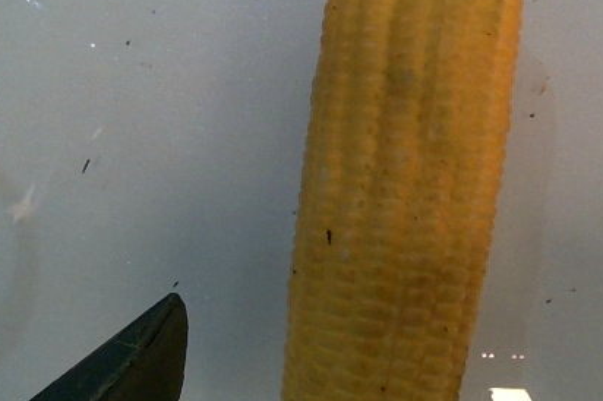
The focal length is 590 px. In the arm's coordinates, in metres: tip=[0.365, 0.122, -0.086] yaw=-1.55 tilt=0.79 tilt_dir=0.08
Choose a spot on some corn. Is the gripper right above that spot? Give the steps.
Corn: pixel (422, 24)
Going straight down, the gripper lands at: (420, 324)
Offset right in the picture ≈ 0.000 m
Offset up in the picture ≈ 0.064 m
Picture right, in the arm's axes = (cos(yaw), sin(yaw)) = (cos(-1.55), sin(-1.55)) = (0.021, -1.000)
Picture up, in the arm's axes = (-sin(yaw), cos(yaw)) = (1.000, 0.021)
Move = offset right × picture right + offset up × picture up = 0.000 × (0.021, -1.000) + 0.064 × (1.000, 0.021) = (0.064, 0.001) m
Goal = tip + move = (0.365, 0.122) + (0.064, 0.001) = (0.429, 0.123) m
Distance to move = √(0.064² + 0.001²) = 0.064 m
Lined up (within 0.02 m)? 0.064 ≥ 0.02, so no
